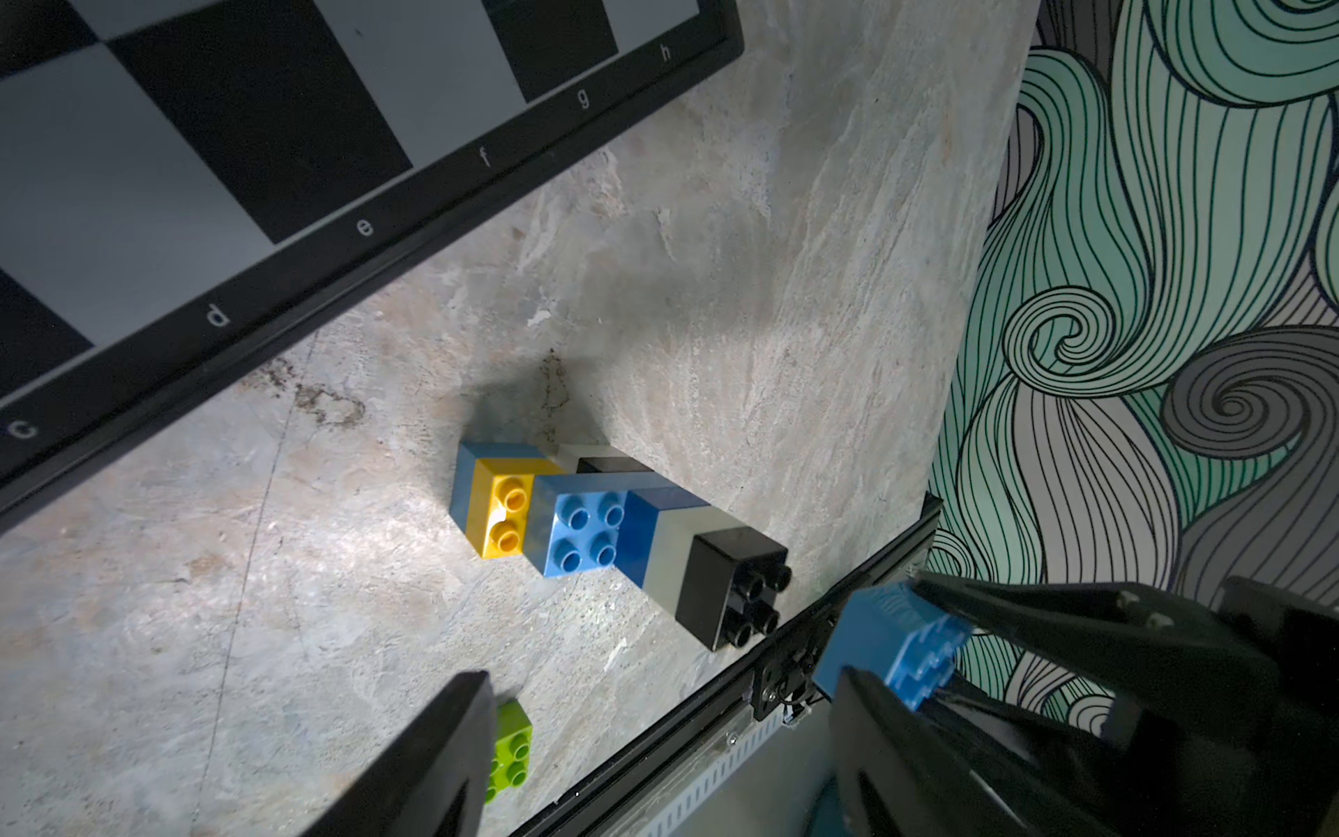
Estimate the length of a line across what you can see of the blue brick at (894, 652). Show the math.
Physical size ≈ 4.2 cm
Opposite edges: (836, 625), (949, 678)
Size in pixels = √((949 − 836)² + (678 − 625)²) = 125 px
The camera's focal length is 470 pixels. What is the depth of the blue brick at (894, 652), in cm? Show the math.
Distance from the camera = focal length × physical size / size in pixels = 470 × 4.2 / 125 = 15.8 cm
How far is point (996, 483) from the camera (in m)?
0.616
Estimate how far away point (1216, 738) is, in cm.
12.6
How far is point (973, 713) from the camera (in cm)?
16.8
